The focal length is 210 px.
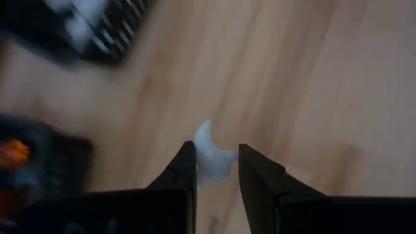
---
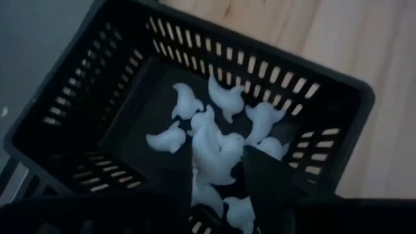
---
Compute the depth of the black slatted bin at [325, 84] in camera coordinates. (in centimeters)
9.9
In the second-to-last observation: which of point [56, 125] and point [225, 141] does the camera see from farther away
point [56, 125]
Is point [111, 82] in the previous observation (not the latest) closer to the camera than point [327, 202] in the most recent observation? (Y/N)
N.
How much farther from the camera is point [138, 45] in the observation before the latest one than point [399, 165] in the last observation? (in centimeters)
4.0
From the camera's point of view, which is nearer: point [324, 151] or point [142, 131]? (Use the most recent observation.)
point [324, 151]
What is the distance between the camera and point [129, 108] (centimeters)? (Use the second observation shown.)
16.0
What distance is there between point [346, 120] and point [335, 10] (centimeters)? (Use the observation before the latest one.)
7.5
